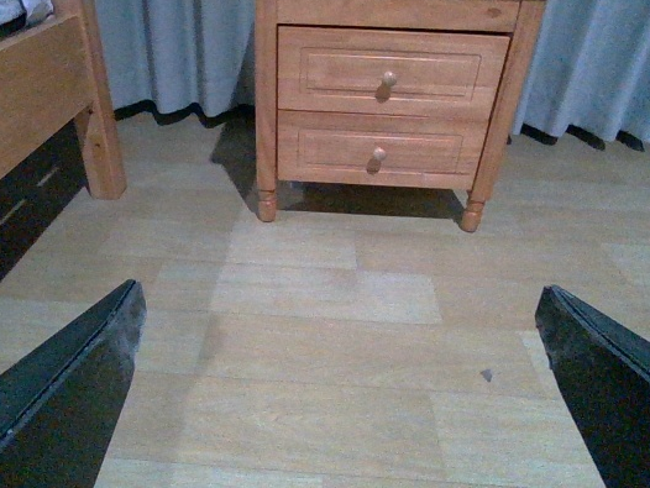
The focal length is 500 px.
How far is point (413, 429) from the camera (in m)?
0.619
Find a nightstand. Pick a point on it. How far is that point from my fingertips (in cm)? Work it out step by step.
Where the fingertips would meet: pixel (338, 302), depth ≈ 10.2 cm
Nightstand: pixel (392, 48), depth ≈ 80.0 cm
Ahead = object depth − fingertip depth = 80.0 − 10.2 = 69.8 cm
Right of the fingertips ≈ 14.9 cm
Down from the fingertips ≈ -26.5 cm
Distance = √(ahead² + right² + down²) = √(69.8² + 14.9² + (-26.5)²) = 76.1 cm
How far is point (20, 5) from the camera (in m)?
0.707
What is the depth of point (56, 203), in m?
1.019
